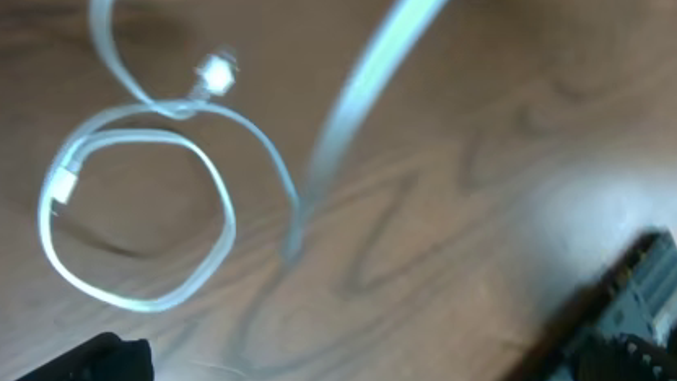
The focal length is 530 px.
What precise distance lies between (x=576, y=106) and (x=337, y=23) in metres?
0.284

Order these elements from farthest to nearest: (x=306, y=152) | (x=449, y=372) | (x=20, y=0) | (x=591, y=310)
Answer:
(x=591, y=310) → (x=449, y=372) → (x=306, y=152) → (x=20, y=0)

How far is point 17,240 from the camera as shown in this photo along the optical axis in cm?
29.0

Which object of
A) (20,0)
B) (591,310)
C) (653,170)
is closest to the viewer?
(20,0)

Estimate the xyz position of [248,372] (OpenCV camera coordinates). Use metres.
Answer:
(-0.057, 0.115, 0.341)

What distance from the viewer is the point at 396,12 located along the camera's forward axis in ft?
1.420

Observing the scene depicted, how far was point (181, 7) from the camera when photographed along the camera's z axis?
0.347 metres

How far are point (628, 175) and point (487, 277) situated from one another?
245 mm

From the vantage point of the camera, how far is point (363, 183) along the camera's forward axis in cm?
39.9

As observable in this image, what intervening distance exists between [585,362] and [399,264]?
0.629ft

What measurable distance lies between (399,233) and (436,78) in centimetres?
13.9

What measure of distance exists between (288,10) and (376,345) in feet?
0.829

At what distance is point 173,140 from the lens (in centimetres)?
33.5

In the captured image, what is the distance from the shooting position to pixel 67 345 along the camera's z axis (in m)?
0.296

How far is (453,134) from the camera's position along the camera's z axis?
448mm

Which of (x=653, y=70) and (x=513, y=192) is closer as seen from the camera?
(x=513, y=192)

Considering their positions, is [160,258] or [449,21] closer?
[160,258]

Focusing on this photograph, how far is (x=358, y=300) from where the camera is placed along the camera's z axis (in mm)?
385

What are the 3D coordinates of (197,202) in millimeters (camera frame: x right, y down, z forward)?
(-88, 7, 338)

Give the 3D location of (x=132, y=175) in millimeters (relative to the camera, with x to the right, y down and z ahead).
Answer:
(-122, -9, 321)

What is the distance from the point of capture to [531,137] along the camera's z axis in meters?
0.496

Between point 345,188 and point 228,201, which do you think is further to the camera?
point 345,188

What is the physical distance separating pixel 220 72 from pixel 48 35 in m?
0.100
